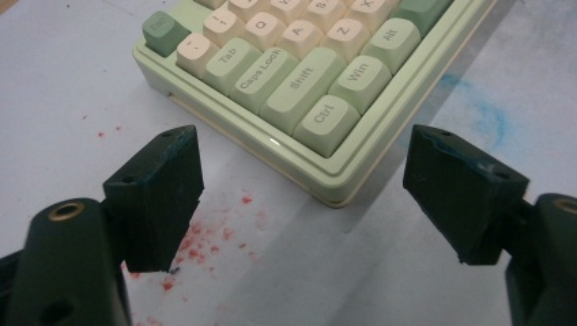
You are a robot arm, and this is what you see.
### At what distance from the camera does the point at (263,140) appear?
124 millimetres

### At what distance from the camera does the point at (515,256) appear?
69 millimetres

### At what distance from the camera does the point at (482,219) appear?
73 millimetres

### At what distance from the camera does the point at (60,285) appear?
52 millimetres

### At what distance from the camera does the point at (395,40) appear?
122 millimetres

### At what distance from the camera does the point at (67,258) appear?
57 millimetres

